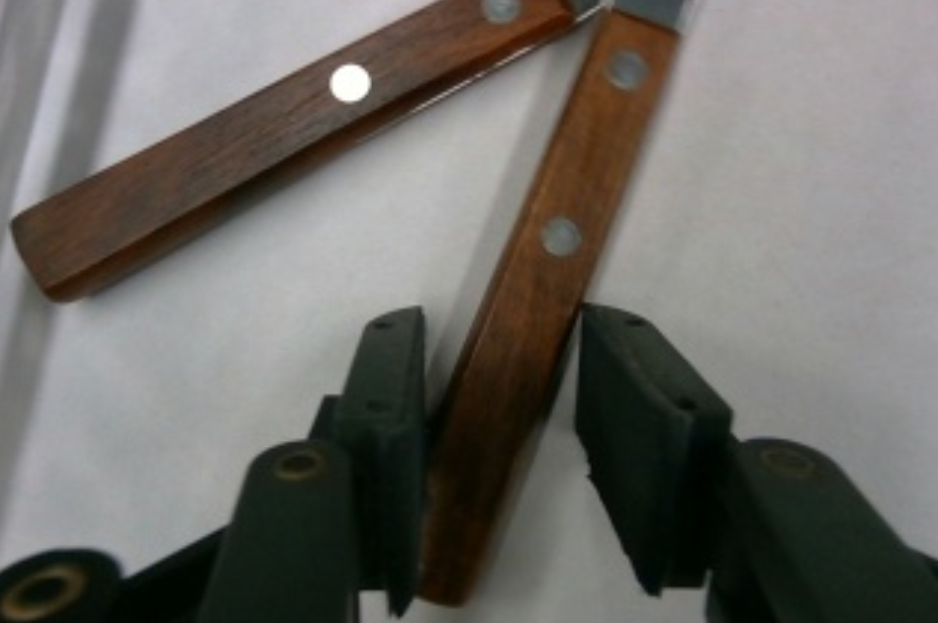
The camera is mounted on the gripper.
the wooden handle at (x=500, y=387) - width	1.2 cm
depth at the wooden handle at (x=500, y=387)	9.0 cm
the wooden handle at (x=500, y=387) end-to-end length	9.3 cm
